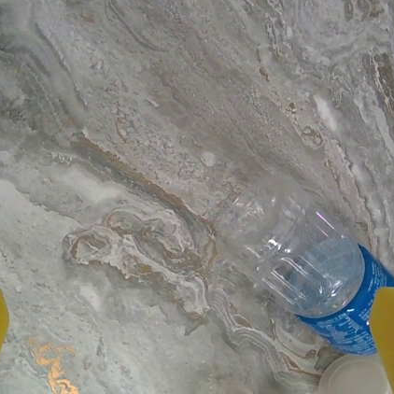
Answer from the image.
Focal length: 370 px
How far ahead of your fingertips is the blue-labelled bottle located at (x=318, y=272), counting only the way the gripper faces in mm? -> 113 millimeters
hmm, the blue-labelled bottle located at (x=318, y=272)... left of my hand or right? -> Right
